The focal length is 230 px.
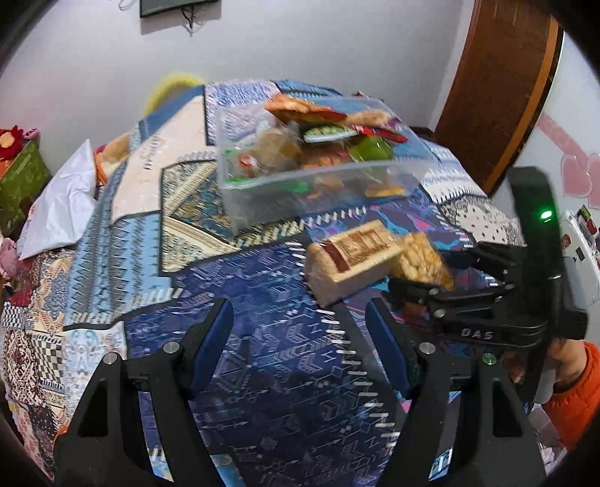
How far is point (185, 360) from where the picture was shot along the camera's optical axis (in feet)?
0.222

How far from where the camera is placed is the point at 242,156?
22.4cm

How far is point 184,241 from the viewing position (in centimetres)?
23.6

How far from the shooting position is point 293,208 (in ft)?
0.804

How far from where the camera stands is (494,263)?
5.82 inches

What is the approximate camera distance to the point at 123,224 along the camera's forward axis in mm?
241

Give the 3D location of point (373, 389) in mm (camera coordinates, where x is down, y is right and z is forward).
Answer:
(113, 56, 144)

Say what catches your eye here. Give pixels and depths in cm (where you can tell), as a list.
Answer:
- orange sleeve (576, 407)
- patchwork quilt (263, 375): 15.2 cm

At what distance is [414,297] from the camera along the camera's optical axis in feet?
0.516

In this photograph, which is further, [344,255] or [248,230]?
[248,230]

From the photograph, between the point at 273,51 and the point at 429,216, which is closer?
the point at 429,216

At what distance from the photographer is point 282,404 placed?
136 millimetres

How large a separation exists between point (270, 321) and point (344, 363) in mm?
69

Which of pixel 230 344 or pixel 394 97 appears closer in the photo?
pixel 230 344

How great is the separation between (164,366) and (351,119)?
311 millimetres

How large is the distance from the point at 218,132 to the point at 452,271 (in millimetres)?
312

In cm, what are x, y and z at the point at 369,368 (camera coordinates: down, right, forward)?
(9.9, 5.4, 15.6)

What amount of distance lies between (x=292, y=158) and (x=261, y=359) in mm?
170
